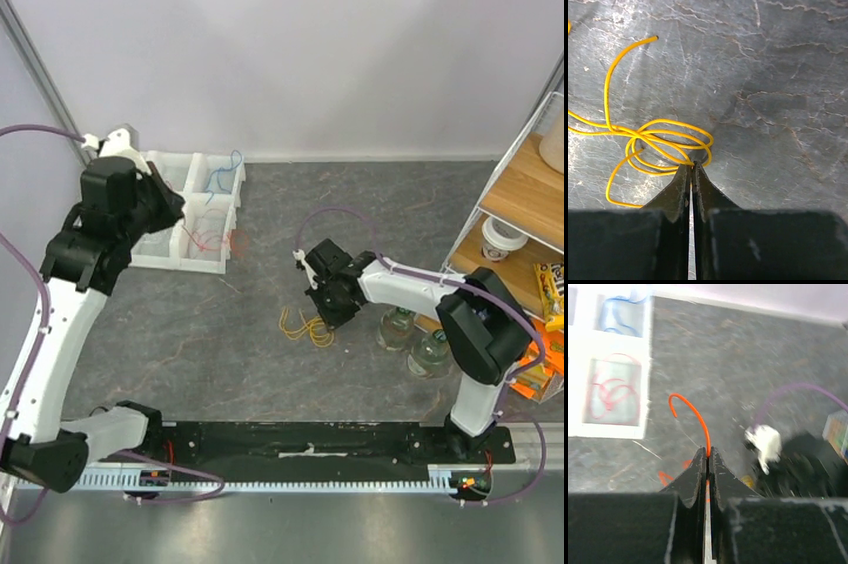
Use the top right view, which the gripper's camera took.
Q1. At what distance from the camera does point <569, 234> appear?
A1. 0.031 metres

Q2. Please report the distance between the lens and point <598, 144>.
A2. 0.150 metres

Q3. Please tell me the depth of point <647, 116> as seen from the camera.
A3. 0.136 metres

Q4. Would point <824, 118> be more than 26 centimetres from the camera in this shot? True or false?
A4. false

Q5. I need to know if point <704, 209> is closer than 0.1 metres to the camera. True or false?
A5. true

